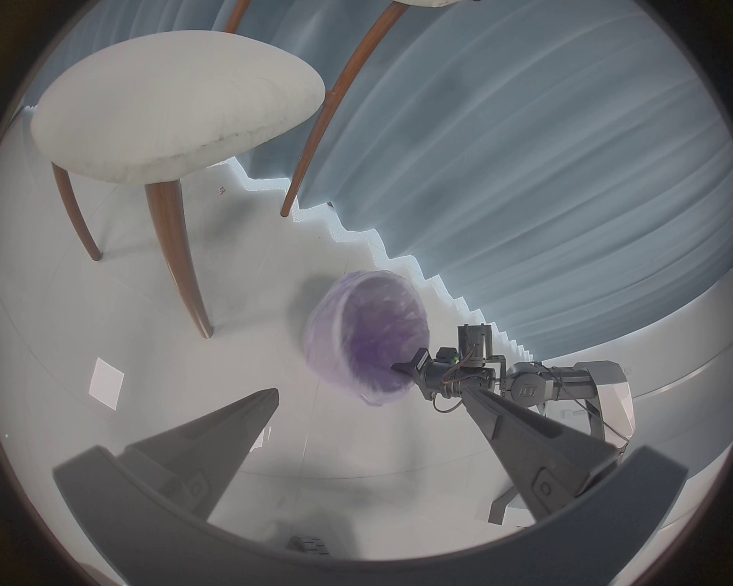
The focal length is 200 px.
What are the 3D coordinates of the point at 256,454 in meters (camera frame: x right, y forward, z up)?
(-0.246, 0.329, -0.361)

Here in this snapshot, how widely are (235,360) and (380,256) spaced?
614 millimetres

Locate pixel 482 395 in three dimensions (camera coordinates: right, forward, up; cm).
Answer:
(5.3, 7.5, -4.6)

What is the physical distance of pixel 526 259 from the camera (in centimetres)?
68.3

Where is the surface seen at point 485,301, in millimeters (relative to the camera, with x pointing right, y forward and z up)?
(606, 907, -38)

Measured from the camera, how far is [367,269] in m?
0.721

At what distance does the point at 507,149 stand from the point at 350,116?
0.436 m

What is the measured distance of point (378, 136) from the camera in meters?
0.447

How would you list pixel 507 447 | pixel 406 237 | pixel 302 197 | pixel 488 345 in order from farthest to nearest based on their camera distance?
pixel 406 237 → pixel 302 197 → pixel 488 345 → pixel 507 447

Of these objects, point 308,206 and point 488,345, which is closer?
point 488,345

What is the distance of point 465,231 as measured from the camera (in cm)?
68.8

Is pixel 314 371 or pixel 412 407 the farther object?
pixel 412 407

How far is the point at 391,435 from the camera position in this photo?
55.2cm

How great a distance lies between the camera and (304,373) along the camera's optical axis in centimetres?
46.9

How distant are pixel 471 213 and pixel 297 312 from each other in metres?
0.618

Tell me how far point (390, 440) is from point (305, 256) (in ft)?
2.112

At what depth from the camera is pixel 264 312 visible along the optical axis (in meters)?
0.463

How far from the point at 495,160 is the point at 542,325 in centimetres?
112.7

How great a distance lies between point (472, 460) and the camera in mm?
692

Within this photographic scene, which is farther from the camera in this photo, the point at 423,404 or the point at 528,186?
the point at 423,404

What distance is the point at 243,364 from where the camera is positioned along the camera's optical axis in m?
0.393

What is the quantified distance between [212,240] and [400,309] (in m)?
0.531

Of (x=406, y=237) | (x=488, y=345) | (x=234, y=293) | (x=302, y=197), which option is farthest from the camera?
(x=406, y=237)
